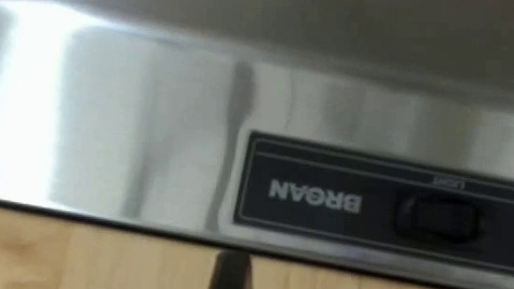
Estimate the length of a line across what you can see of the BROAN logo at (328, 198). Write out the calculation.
Real size ≈ 2.9 cm
Opposite edges: (270, 188), (360, 204)
Size in the image = √((360 − 270)² + (204 − 188)²) = 91 px
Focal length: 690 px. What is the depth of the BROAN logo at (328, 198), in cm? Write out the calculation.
Depth = focal length × real size ÷ size in the image = 690 × 2.9 ÷ 91 = 22.0 cm
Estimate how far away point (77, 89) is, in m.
0.22
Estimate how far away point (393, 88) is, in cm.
22.4
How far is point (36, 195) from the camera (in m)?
0.21
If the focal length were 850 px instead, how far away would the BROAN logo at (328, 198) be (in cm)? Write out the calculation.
Depth = focal length × real size ÷ size in the image = 850 × 2.9 ÷ 91 = 27.1 cm
